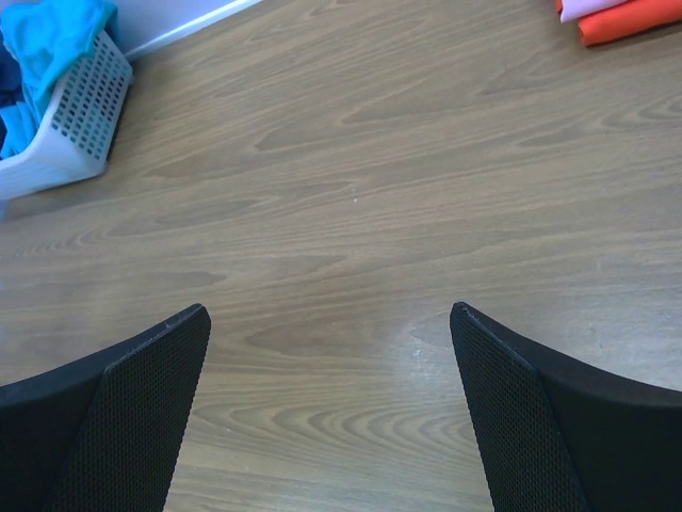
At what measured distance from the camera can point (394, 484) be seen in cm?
28.6

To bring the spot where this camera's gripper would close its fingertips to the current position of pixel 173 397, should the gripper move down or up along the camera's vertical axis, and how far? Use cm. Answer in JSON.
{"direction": "down", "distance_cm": 2.0}

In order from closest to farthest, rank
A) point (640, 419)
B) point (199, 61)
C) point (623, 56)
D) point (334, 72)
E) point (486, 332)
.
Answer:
point (640, 419)
point (486, 332)
point (623, 56)
point (334, 72)
point (199, 61)

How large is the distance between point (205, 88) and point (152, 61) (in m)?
0.167

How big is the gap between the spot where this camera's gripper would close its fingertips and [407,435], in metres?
0.185

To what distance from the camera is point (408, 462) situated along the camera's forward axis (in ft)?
0.939

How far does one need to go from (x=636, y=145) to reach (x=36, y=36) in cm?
76.6

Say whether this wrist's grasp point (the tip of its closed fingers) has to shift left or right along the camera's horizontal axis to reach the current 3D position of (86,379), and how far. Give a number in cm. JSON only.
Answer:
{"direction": "left", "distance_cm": 4.5}

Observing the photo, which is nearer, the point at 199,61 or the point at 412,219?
the point at 412,219

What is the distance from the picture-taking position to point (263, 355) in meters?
0.370

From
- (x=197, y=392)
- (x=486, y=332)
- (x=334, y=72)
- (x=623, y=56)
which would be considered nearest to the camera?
(x=486, y=332)

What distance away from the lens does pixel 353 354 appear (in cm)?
33.1

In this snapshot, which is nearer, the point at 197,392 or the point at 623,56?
the point at 623,56

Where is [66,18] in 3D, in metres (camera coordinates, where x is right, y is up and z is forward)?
(-0.365, 0.315, 0.545)

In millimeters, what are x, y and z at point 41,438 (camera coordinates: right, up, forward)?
(-50, -30, 68)

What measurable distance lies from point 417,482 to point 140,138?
21.87 inches

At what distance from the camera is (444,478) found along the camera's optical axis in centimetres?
27.3

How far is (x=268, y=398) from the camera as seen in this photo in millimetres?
354

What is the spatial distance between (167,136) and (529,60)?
441mm

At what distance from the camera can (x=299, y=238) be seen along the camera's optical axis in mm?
393

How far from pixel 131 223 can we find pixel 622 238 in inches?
20.51

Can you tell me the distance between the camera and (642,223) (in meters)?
0.268

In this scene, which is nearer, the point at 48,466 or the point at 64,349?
the point at 48,466

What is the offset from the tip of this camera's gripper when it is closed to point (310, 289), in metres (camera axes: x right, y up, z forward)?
(-0.023, -0.008, 0.220)

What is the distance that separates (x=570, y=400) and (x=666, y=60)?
0.336 m

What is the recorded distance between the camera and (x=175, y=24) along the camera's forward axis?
0.631 meters

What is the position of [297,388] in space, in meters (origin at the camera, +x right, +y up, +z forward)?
(-0.038, -0.107, 0.344)
